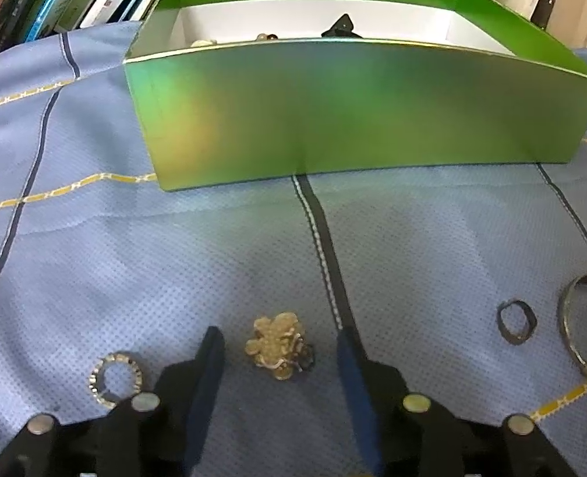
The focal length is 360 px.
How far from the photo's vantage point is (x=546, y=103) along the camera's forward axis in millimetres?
158

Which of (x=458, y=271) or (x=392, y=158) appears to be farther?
(x=392, y=158)

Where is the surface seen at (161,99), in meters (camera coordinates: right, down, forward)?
(-0.053, -0.056, 0.129)

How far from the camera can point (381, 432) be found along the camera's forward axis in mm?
67

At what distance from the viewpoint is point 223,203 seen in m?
0.168

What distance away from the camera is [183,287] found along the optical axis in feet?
0.461

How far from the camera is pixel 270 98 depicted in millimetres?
139

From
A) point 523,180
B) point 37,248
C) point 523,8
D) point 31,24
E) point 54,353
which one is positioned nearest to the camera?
point 54,353

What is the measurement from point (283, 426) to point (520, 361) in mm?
103

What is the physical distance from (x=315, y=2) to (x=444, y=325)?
0.956 feet

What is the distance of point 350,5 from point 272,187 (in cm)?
23.2

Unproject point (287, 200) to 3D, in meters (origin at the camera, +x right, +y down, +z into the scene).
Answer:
(-0.003, -0.018, 0.170)

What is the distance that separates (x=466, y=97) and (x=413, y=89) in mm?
32

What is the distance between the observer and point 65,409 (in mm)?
103

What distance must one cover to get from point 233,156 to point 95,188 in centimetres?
8.3

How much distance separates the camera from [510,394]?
0.116m

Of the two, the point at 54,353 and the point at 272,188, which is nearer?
the point at 54,353

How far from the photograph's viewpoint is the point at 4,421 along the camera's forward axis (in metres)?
0.093

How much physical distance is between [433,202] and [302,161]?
0.070m

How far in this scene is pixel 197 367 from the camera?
3.50 inches

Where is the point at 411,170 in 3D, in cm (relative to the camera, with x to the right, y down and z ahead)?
(6.5, -3.7, 18.7)

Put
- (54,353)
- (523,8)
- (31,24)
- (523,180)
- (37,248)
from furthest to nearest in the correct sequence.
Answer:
1. (523,8)
2. (31,24)
3. (523,180)
4. (37,248)
5. (54,353)

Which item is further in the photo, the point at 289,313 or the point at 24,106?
the point at 24,106
